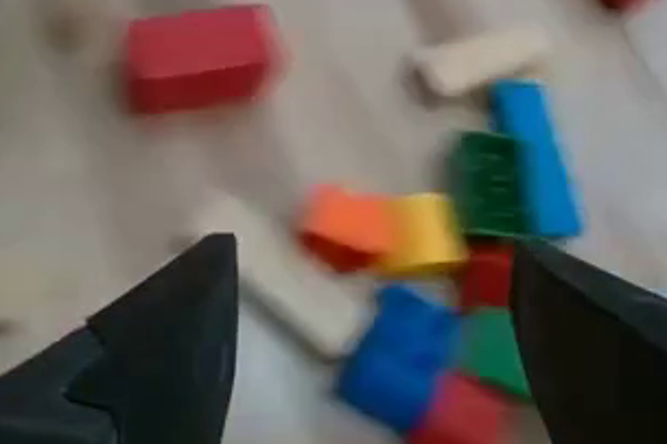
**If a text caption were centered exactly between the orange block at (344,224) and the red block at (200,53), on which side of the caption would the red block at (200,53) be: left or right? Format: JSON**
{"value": "left"}

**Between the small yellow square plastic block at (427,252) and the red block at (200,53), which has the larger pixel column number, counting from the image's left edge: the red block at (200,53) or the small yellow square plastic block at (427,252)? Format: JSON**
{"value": "the small yellow square plastic block"}

